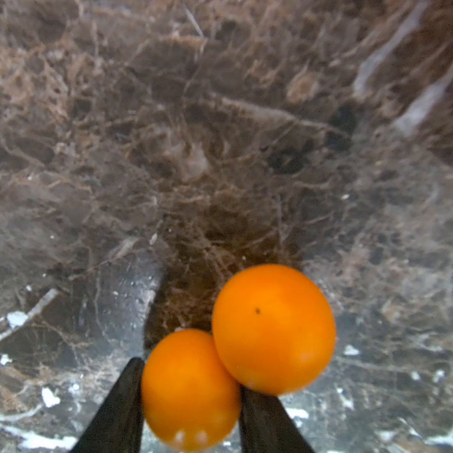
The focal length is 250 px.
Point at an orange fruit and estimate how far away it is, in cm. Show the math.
Position in the image: (274, 324)
Opposite edges: (216, 348), (331, 309)
Size in pixels = sqrt((331 - 216)**2 + (348 - 309)**2) = 121 px
True size ~ 3.2 cm
Distance from the camera = focal length * true size / size in pixels = 250 * 3.2 / 121 = 6.6 cm
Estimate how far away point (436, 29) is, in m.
0.064
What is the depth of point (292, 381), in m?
0.064
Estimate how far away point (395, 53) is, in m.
0.067
